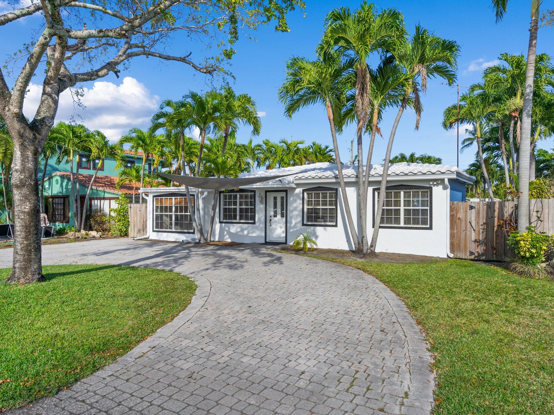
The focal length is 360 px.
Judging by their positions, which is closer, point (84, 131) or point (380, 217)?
point (380, 217)

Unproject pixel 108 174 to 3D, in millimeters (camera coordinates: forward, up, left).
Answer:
(27276, 2463, 12787)

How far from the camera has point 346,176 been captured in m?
12.1

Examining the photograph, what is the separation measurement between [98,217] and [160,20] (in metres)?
14.1

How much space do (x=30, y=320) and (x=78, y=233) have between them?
15.0 m

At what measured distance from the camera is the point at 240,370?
3647mm

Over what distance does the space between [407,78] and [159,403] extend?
9506 millimetres

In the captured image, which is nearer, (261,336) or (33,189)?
(261,336)

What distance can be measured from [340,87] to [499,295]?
7088 millimetres

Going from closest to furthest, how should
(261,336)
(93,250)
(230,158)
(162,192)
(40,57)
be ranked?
(261,336) → (40,57) → (93,250) → (162,192) → (230,158)

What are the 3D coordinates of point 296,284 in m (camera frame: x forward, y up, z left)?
(7.49, -1.60, -0.42)

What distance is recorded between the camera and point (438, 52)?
32.1 ft

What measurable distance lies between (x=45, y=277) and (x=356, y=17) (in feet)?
32.2

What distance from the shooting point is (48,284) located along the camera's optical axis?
6885 millimetres

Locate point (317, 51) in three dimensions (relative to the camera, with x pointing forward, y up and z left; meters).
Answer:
(10.35, 4.50, -1.18)

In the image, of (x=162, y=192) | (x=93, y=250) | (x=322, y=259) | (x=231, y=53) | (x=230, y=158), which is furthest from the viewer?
(x=230, y=158)

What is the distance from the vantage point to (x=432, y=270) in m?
8.63

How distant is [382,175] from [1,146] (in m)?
17.4

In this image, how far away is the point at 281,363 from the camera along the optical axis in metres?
3.80

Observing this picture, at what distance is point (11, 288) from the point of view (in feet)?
21.2

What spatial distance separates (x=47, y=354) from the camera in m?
3.83

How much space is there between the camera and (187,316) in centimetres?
529

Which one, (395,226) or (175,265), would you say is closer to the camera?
(175,265)
